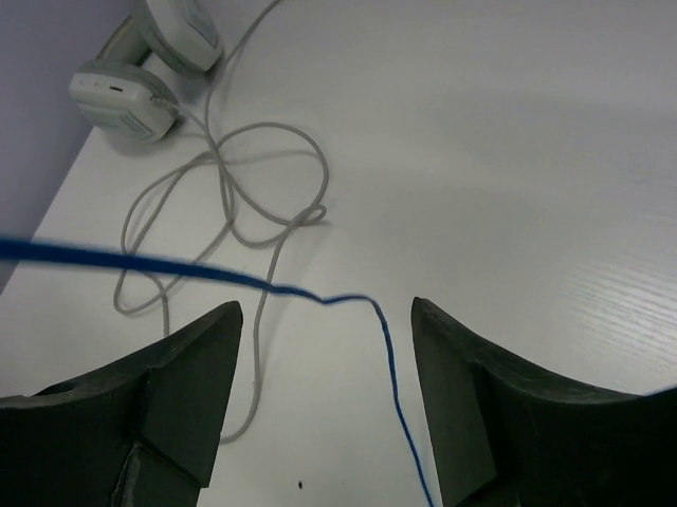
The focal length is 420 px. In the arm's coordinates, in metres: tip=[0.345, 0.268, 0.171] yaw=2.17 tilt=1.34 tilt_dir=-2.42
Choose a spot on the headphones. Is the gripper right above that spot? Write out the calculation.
Headphones: pixel (121, 95)
Spot straight below the gripper: (434, 371)
Gap right in the image ≈ -0.253 m
Gap up in the image ≈ 0.268 m
Image right, in the arm's axes = (cos(yaw), sin(yaw)) = (cos(2.17), sin(2.17)) = (-0.564, 0.826)
Image up, in the arm's axes = (-sin(yaw), cos(yaw)) = (-0.826, -0.564)
Move = gap right × image right + gap up × image up = -0.253 × (-0.564, 0.826) + 0.268 × (-0.826, -0.564) = (-0.079, -0.360) m
New position = tip + move = (0.345, 0.268) + (-0.079, -0.360) = (0.266, -0.092) m
Distance to move = √((-0.079)² + (-0.360)²) = 0.369 m
Lined up (within 0.02 m)? 0.369 ≥ 0.02, so no
